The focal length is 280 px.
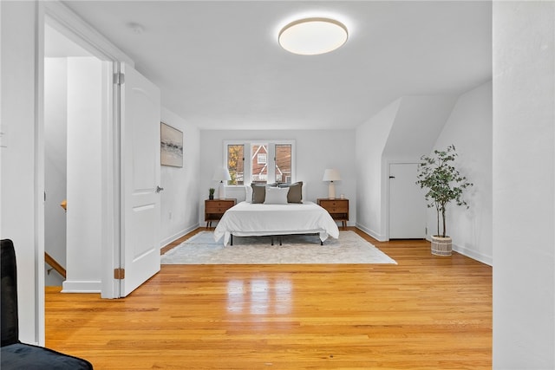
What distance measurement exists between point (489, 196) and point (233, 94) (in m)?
3.50

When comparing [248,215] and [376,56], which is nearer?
[376,56]

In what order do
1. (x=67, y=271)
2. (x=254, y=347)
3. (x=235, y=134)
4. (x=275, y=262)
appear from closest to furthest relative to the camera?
1. (x=254, y=347)
2. (x=67, y=271)
3. (x=275, y=262)
4. (x=235, y=134)

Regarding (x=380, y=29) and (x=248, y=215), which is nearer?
(x=380, y=29)

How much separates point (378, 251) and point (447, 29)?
286 centimetres

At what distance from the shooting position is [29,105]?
1.54 m

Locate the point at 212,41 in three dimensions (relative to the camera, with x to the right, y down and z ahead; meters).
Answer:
(-0.55, -1.22, 2.36)

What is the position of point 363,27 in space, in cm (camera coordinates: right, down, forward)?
(67, -122, 215)

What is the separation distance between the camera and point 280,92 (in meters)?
3.72

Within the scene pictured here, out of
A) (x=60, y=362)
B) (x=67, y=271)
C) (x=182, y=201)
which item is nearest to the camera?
(x=60, y=362)

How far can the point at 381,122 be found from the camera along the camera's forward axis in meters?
4.71

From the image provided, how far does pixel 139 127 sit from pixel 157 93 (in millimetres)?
591

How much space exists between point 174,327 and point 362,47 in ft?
8.96

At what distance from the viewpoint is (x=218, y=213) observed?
5.92 m

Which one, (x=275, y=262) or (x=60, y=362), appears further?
(x=275, y=262)

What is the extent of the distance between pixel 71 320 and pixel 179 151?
11.2ft

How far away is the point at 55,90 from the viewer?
9.10ft

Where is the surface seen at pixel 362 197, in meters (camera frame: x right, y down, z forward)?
(1.80, 0.28, 5.93)

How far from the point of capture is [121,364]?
1.57 m

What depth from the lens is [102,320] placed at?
208 centimetres

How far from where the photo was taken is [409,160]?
484 centimetres

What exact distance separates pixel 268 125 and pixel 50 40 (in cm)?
392

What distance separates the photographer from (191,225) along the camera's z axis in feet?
19.0
